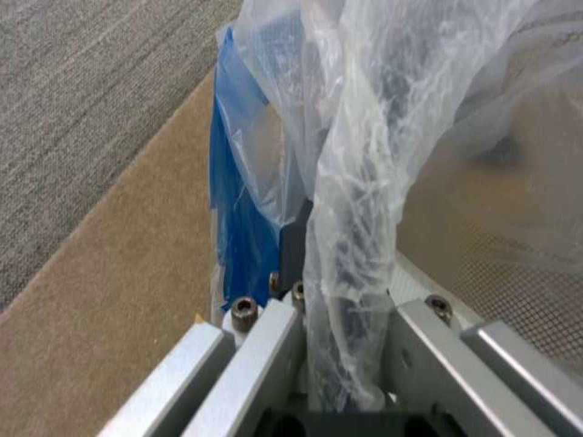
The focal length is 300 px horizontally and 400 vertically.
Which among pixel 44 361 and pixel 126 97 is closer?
pixel 44 361

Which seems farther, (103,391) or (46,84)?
(46,84)

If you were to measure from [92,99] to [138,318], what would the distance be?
29.5 cm

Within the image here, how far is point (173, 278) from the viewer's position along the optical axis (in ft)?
1.42

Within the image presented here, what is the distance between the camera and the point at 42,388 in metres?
0.35

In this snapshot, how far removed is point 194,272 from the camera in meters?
0.44

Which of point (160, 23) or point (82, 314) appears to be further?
point (160, 23)

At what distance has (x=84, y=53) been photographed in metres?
0.51

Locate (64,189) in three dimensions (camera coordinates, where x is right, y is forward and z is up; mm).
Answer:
(-338, 436, 35)

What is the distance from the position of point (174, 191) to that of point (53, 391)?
248mm

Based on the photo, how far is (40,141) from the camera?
44.9 centimetres

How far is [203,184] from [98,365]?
0.789ft

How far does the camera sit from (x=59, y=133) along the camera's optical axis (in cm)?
46.0

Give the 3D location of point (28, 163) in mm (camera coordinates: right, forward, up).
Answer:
(-389, 435, 63)

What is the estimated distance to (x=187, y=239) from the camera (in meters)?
0.46

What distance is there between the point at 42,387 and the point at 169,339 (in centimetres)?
14.6

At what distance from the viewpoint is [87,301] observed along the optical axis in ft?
1.29

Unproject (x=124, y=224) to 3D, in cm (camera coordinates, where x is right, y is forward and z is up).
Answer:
(-24.7, 43.8, -0.5)

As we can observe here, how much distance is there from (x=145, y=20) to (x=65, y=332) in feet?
1.46

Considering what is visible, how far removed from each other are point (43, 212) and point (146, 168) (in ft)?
0.47

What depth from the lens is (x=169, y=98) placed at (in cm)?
53.5
